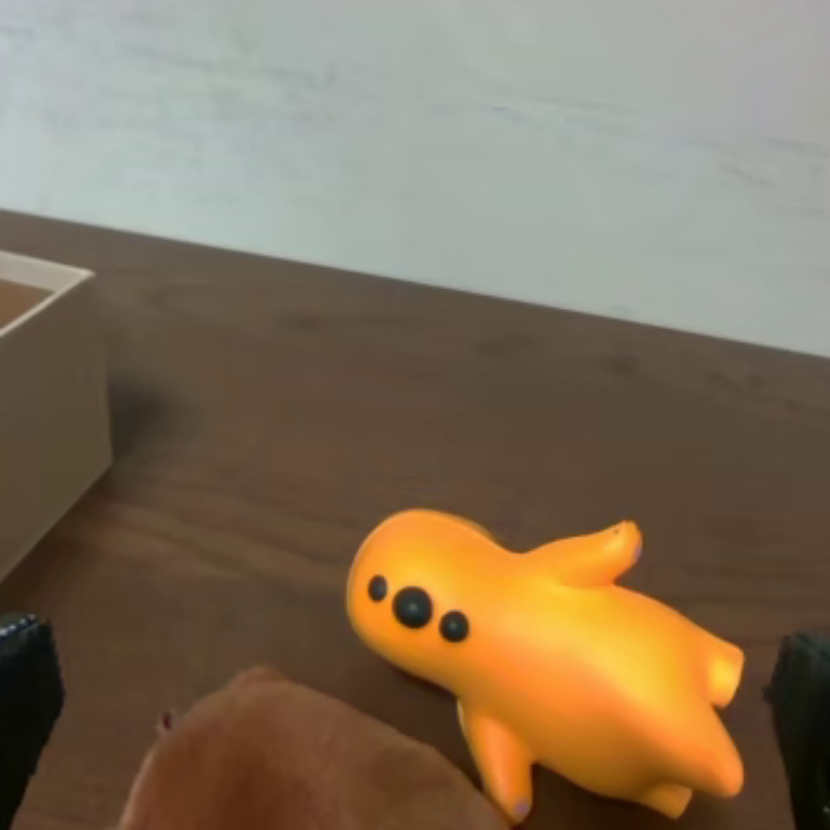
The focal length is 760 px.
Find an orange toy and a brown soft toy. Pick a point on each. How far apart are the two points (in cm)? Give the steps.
Orange toy: at (584, 674), depth ≈ 23.6 cm
Brown soft toy: at (270, 760), depth ≈ 19.3 cm
Difference across the image ≈ 9.0 cm
Depth difference = 23.6 - 19.3 = 4.3 cm
Distance = √(difference across the image² + depth difference²) = √(9.0² + 4.3²) = 10.0 cm
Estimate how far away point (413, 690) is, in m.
0.293
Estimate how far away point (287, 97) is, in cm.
55.8
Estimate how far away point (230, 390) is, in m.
0.454
